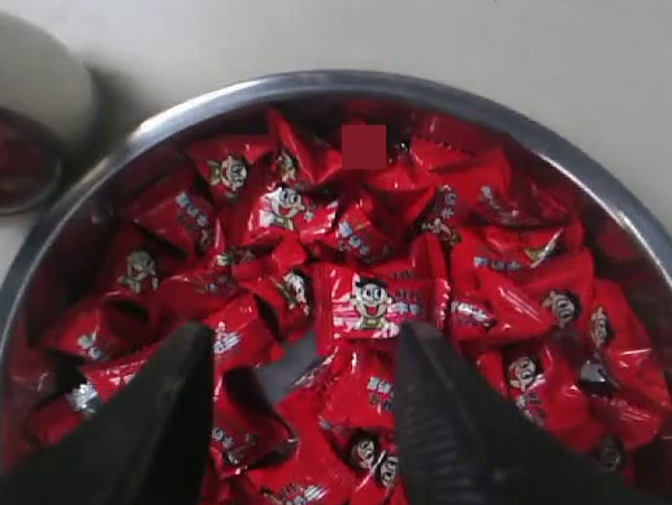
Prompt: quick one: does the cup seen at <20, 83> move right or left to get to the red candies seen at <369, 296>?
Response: right

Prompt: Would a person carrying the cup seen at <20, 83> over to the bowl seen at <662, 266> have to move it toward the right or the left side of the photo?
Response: right

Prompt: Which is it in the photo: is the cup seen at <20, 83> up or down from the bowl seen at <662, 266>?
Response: up

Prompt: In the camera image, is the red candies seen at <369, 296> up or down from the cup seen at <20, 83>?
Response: down

